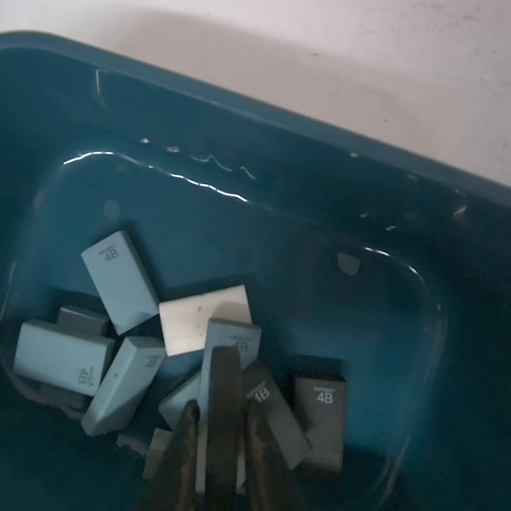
Camera-to-white eraser near x=187, y=313 range? [meters] Roughly is fine.
The white eraser near x=187, y=313 is at a depth of 0.14 metres.
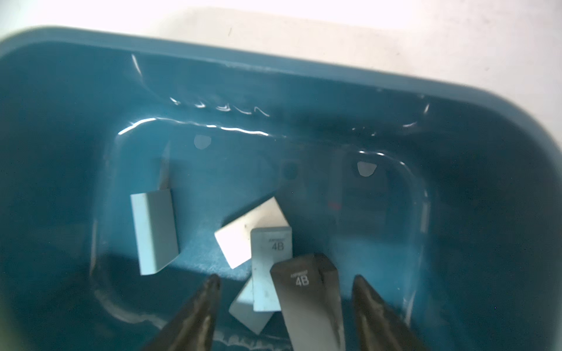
Camera-to-pale eraser near x=153, y=210 range? [meters] Roughly is fine.
The pale eraser near x=153, y=210 is at a depth of 0.12 metres.
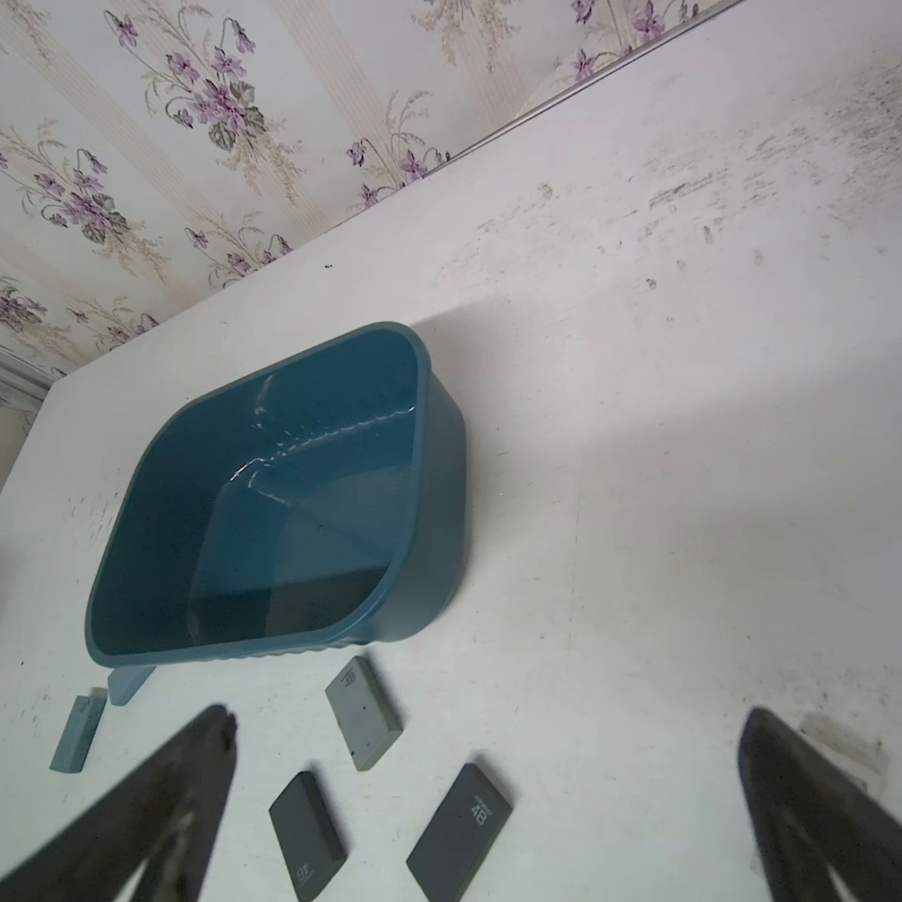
Camera-to-blue eraser near x=128, y=684 range? [meters] Roughly is fine.
The blue eraser near x=128, y=684 is at a depth of 0.35 metres.
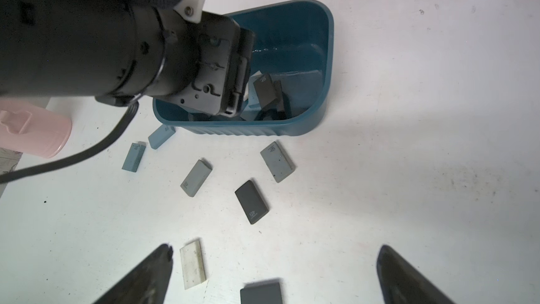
Camera-to-small blue eraser near x=135, y=152 range? [meters] Roughly is fine.
The small blue eraser near x=135, y=152 is at a depth of 0.36 metres.
